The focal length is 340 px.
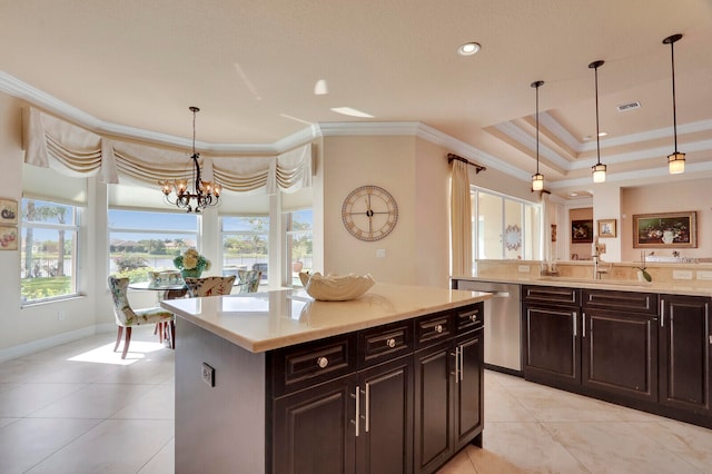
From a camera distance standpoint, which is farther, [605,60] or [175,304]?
[605,60]

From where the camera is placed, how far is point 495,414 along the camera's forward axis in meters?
2.60

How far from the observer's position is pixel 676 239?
21.9 feet

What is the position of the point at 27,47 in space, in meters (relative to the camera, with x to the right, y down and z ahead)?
(-2.71, -1.56, 2.79)

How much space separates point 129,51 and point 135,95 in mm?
992

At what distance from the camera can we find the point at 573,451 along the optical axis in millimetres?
2125

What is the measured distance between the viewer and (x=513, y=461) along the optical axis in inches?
79.8

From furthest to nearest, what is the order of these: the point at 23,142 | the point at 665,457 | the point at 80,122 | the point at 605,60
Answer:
the point at 80,122, the point at 23,142, the point at 605,60, the point at 665,457

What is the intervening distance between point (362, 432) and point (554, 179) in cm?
780

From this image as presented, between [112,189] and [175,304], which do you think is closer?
[175,304]

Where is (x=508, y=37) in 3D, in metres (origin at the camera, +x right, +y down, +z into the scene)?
(1.16, -1.52, 2.57)

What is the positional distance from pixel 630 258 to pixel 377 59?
7.43m

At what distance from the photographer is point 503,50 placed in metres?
2.75

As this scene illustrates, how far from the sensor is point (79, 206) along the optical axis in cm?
457

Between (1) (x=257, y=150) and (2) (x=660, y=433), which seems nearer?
(2) (x=660, y=433)

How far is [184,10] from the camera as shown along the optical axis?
230 centimetres

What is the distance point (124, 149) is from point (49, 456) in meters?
3.88

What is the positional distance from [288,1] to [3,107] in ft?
11.2

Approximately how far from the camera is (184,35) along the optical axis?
8.39ft

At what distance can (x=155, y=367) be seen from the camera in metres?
3.48

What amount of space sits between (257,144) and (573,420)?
5.10 meters

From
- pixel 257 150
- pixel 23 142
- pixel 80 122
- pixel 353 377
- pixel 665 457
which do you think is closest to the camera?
pixel 353 377

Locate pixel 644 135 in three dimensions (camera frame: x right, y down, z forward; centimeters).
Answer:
(472, -166, 555)
